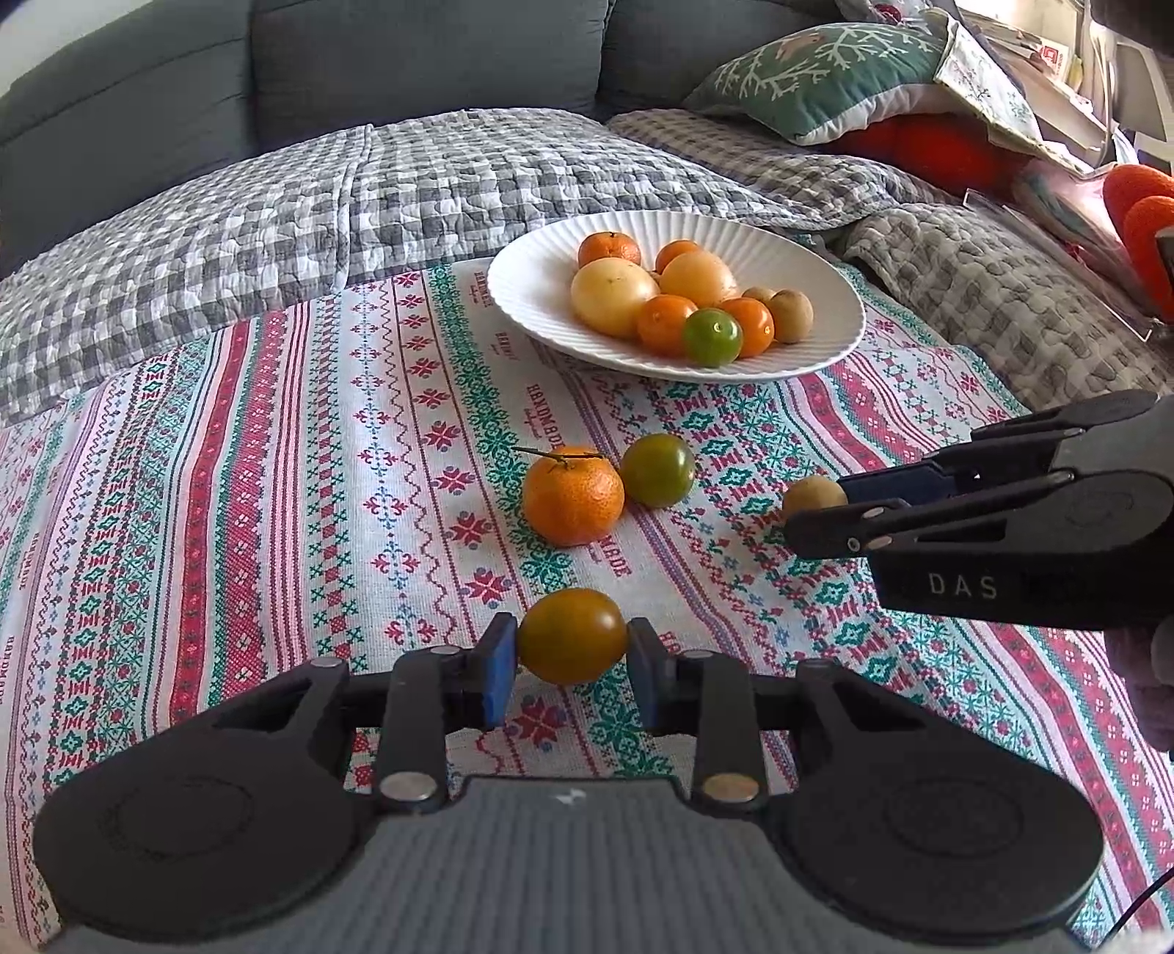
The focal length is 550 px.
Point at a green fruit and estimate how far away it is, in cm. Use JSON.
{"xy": [657, 470], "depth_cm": 21.0}
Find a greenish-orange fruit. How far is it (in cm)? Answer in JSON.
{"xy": [573, 635], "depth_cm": 14.2}
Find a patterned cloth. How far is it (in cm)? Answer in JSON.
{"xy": [257, 478], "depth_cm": 22.5}
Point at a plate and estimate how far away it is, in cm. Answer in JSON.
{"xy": [529, 294], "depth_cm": 28.4}
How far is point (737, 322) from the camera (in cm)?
23.2
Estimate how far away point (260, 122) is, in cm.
60.9
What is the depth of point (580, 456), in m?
0.197
